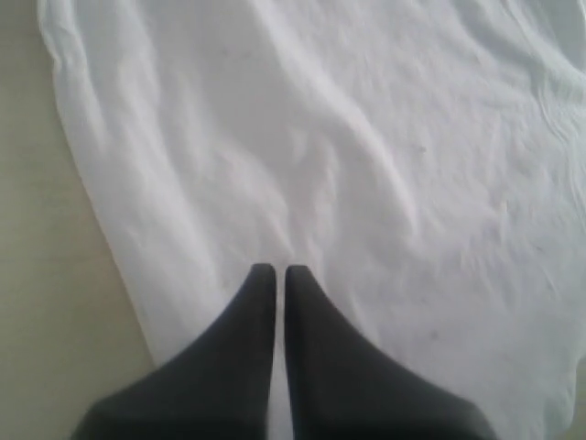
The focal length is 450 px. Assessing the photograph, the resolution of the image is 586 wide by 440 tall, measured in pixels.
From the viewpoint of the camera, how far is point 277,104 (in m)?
0.232

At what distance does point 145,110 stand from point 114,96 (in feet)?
0.043

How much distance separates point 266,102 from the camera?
22.9 cm

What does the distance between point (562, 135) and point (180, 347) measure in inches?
13.01

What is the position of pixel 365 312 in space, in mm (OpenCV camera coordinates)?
(40, 60, 242)

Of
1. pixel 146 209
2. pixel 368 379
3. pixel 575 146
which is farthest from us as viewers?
pixel 575 146

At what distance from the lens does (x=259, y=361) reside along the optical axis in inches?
2.82

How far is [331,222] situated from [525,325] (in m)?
0.161

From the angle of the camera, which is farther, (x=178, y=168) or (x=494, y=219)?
(x=494, y=219)

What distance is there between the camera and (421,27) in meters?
0.297

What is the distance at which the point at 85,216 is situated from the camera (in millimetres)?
183

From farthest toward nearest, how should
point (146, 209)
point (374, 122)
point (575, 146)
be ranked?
point (575, 146)
point (374, 122)
point (146, 209)

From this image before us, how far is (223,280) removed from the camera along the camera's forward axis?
0.676ft

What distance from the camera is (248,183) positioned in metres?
0.219

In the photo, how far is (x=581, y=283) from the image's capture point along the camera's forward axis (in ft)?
1.108

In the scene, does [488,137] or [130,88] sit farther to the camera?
[488,137]

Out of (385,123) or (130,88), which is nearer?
(130,88)

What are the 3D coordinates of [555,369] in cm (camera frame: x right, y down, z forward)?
(17.8, 11.5, 30.7)

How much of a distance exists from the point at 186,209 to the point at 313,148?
7.7 centimetres

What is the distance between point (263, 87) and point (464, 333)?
187mm

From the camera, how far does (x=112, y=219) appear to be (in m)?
0.187

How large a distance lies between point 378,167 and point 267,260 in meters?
0.089

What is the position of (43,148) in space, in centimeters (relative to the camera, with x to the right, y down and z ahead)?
(-9.7, -2.0, 17.9)
